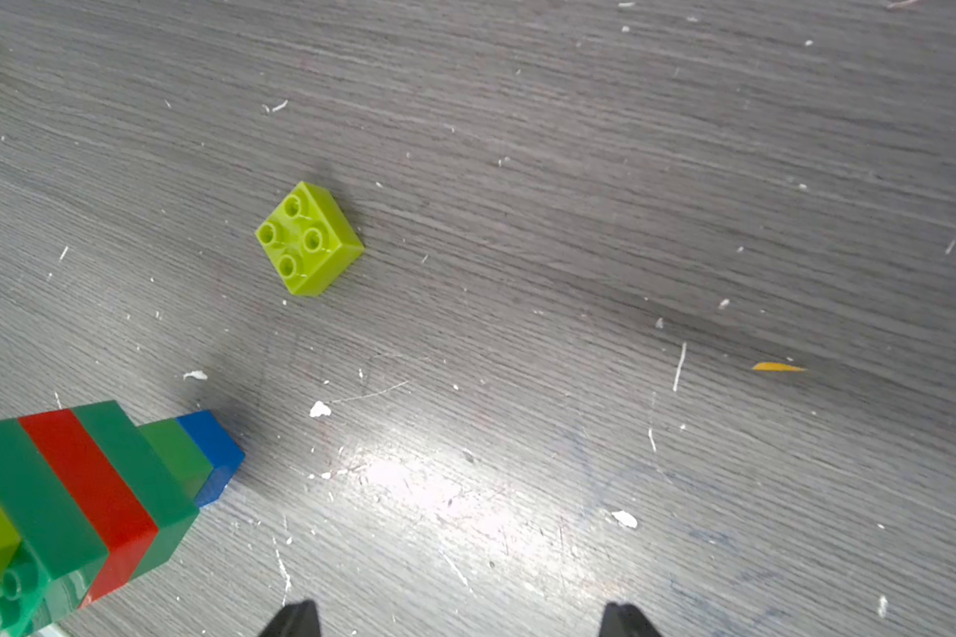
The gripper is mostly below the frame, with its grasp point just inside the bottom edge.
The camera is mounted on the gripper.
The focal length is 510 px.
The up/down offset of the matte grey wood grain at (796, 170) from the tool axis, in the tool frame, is 59mm up.
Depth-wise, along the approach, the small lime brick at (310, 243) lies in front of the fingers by 144mm.
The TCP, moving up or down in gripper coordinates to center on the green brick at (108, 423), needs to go 36mm down.
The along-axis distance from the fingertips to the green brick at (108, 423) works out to 111mm.
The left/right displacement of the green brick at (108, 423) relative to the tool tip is 152mm left.
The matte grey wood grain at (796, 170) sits 163mm from the gripper's fingertips.
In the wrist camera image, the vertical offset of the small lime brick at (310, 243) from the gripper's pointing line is 26mm up.
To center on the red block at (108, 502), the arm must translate left.
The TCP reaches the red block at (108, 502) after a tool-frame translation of 136mm left, 48mm down and 81mm forward.
